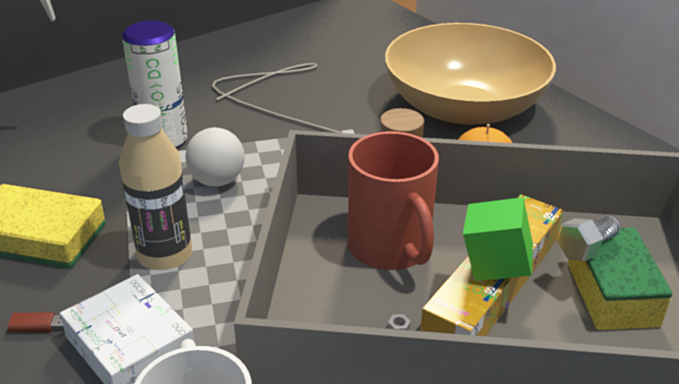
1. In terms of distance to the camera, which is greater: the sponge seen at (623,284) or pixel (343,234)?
pixel (343,234)
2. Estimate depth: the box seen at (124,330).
approximately 0.633 m
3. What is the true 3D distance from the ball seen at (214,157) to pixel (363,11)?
approximately 0.483 m
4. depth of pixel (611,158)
approximately 0.757 m
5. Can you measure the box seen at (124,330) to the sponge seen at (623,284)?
approximately 0.400 m
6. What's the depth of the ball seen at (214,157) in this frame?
approximately 0.797 m
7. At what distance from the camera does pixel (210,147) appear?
approximately 0.798 m
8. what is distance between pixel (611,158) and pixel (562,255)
approximately 0.103 m
